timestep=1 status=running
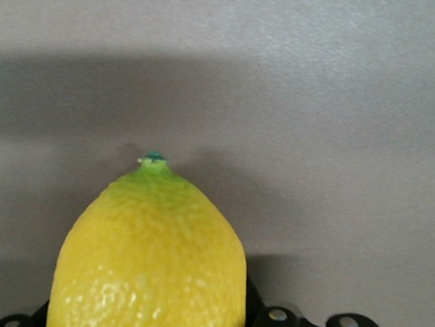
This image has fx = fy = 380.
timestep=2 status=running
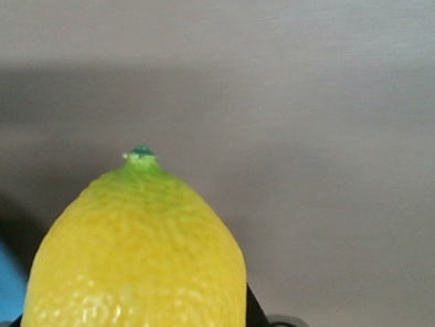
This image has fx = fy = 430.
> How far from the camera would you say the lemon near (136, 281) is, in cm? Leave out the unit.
9.7
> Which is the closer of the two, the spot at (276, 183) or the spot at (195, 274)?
spot at (195, 274)
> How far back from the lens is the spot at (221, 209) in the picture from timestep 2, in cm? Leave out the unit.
22.2
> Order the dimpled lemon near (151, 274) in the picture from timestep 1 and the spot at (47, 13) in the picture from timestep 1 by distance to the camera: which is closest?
dimpled lemon near (151, 274) in the picture from timestep 1
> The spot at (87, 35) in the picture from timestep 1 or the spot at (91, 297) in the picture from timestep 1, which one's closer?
spot at (91, 297) in the picture from timestep 1
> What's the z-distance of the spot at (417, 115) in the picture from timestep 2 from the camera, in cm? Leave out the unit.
21.2
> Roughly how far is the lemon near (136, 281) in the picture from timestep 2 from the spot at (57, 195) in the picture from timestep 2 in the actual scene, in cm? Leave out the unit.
13.7
